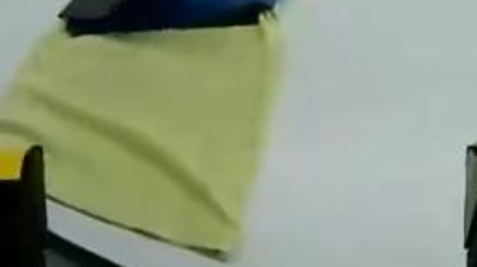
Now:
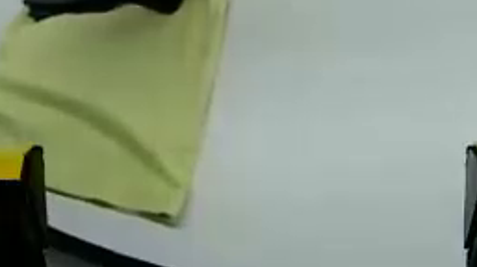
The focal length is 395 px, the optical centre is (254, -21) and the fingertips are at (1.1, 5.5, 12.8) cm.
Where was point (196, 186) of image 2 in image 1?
[250, 224]
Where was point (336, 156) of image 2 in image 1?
[386, 204]
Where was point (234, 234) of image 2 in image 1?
out of view
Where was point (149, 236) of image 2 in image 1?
out of view
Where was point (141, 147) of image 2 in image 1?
[191, 180]
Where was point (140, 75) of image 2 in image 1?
[189, 108]
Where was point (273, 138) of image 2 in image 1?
[328, 183]
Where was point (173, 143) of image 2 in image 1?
[225, 180]
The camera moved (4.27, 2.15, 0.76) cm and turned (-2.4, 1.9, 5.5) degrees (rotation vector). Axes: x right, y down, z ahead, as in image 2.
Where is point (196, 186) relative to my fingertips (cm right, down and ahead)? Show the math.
Same point in image 1: (250, 224)
Lens distortion: too large to triangulate
Depth ≈ 23.2 cm
Right of the camera ≈ -3.8 cm
Down from the camera ≈ 13.6 cm
From the fingertips = (right, down, depth) - fingertips = (-3.8, 13.6, 23.2) - (1.1, 5.5, 12.8) = (-4.9, 8.1, 10.4) cm
Would closing now pinch that exact spot? no
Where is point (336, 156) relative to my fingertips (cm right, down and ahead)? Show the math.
Same point in image 1: (386, 204)
Lens distortion: too large to triangulate
Depth ≈ 21.5 cm
Right of the camera ≈ 4.9 cm
Down from the camera ≈ 10.6 cm
From the fingertips = (right, down, depth) - fingertips = (4.9, 10.6, 21.5) - (1.1, 5.5, 12.8) = (3.8, 5.1, 8.7) cm
Would closing now pinch that exact spot? no
